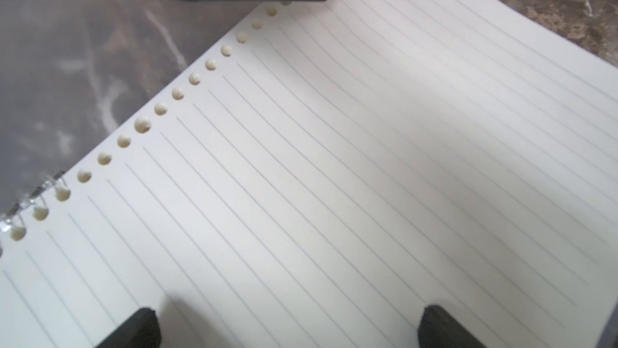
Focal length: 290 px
(1) For a straight-on approach to the top lined page, what lateral and vertical repositioning does the gripper need first?
Solution: 1.8 inches right, 1.4 inches up.
(2) Is the top lined page still farther away than 4 inches along the line the tool tip is pointing?
Solution: Nope.
